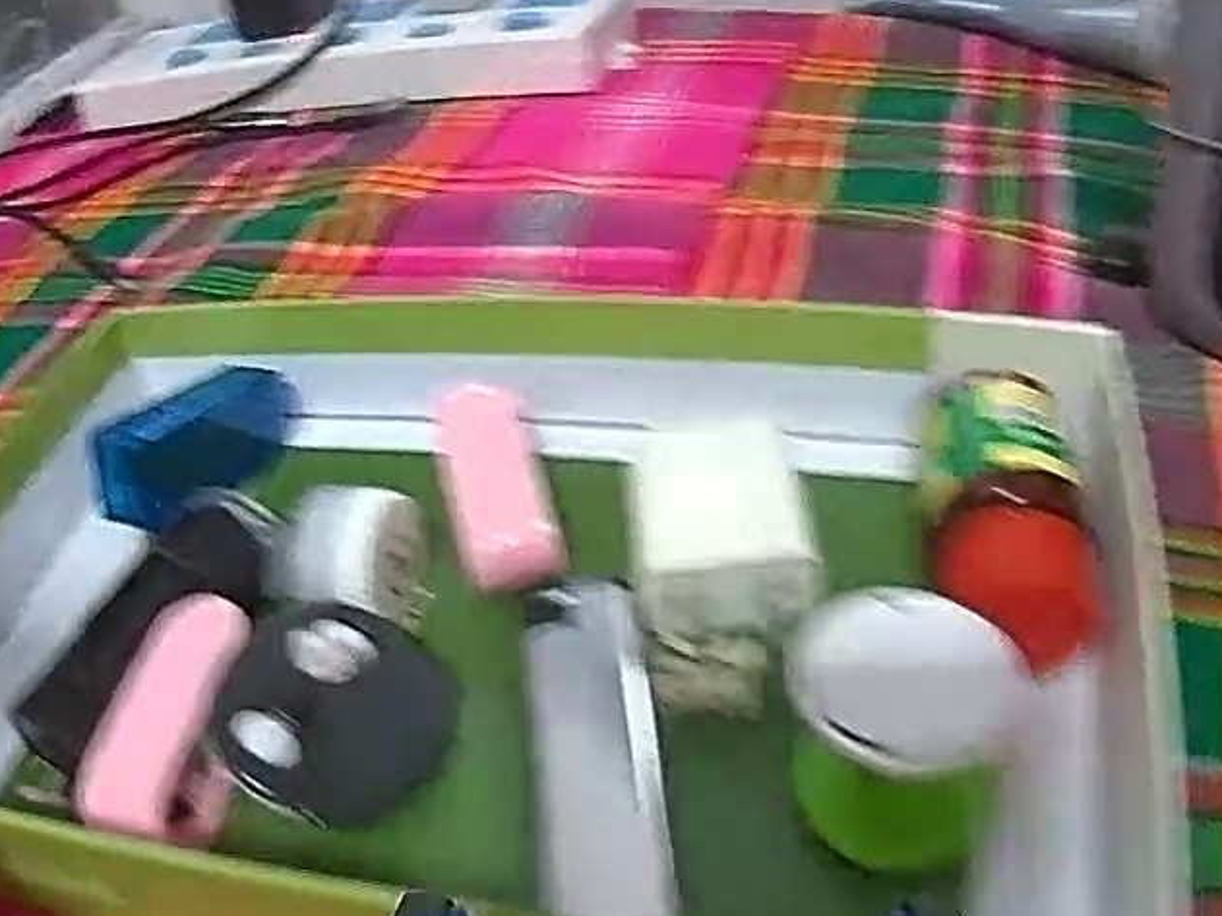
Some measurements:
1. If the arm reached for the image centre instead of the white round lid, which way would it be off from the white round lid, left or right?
left
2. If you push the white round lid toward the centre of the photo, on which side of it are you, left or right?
right
